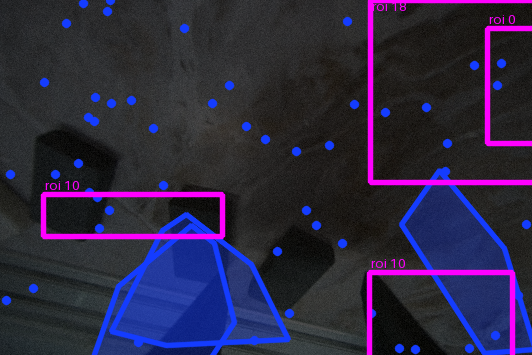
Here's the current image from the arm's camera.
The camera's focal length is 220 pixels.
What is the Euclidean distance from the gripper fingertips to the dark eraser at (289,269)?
0.9 cm
